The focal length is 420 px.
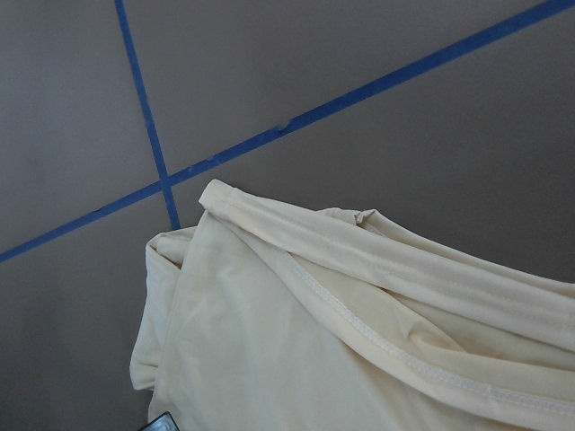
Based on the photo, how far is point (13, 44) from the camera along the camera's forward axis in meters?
0.489

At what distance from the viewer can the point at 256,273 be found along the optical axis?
12.83 inches

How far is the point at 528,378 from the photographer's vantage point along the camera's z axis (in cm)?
23.6

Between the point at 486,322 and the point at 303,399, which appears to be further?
the point at 303,399

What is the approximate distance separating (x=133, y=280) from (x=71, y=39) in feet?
0.883

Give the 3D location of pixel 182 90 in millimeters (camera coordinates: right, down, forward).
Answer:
(-95, -112, 375)

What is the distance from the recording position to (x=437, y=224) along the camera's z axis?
28.2 cm

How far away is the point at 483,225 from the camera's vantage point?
270 millimetres

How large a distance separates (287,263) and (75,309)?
0.265 meters

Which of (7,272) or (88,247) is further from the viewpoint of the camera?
(7,272)

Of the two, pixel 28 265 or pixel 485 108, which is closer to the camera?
pixel 485 108

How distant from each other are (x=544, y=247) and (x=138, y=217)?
0.332 meters

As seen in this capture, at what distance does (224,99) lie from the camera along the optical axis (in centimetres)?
35.4

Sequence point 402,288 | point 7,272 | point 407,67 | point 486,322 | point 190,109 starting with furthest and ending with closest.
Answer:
1. point 7,272
2. point 190,109
3. point 407,67
4. point 402,288
5. point 486,322

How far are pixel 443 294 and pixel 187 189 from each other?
0.230m

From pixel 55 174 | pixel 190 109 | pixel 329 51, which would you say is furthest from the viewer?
pixel 55 174

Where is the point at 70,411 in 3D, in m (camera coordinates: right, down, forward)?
(-0.232, 0.211, 0.441)

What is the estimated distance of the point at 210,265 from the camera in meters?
0.339

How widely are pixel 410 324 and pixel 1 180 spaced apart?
492mm

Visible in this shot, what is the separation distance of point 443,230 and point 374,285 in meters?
0.060

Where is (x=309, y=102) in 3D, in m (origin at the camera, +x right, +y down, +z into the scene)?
(0.016, -0.086, 0.321)

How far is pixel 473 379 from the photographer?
0.248m

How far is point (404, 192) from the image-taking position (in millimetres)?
292
